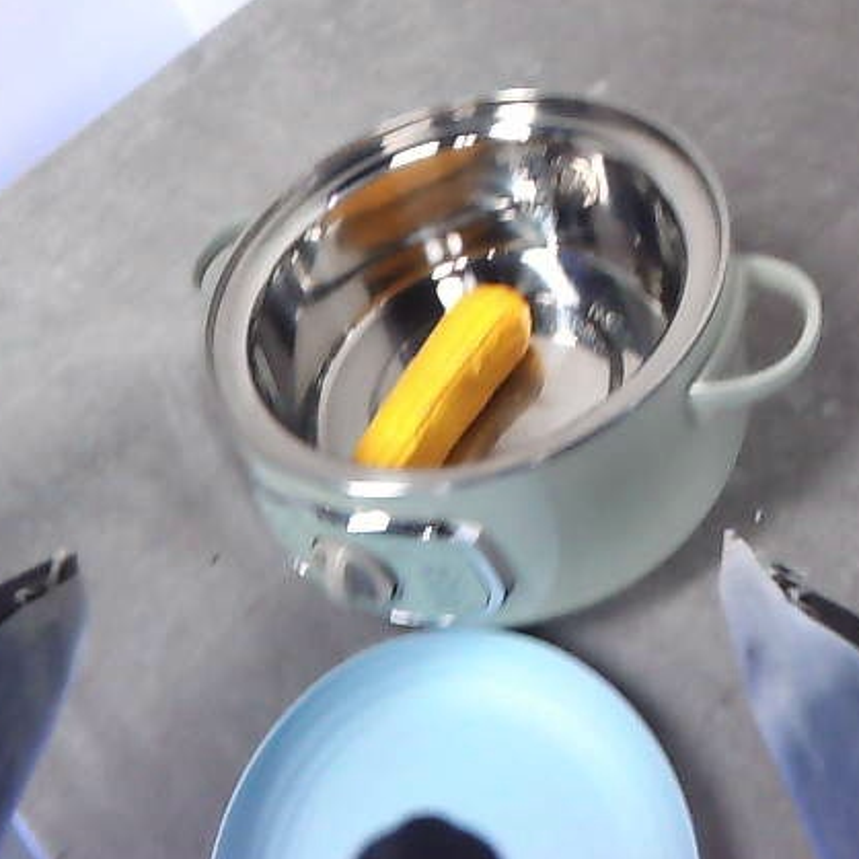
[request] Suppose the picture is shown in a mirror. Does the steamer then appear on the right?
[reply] no
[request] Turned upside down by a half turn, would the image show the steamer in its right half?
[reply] no
